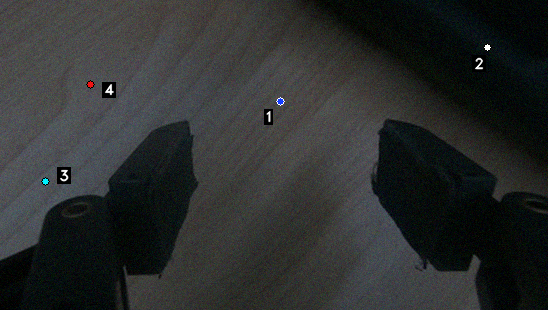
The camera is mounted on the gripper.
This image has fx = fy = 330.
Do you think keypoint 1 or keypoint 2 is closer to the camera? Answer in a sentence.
It's keypoint 2.
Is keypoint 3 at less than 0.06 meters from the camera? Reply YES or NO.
NO
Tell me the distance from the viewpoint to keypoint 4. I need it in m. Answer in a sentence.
That's 0.132 meters.
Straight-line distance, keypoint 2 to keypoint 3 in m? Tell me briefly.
Straight line: 0.166 meters.
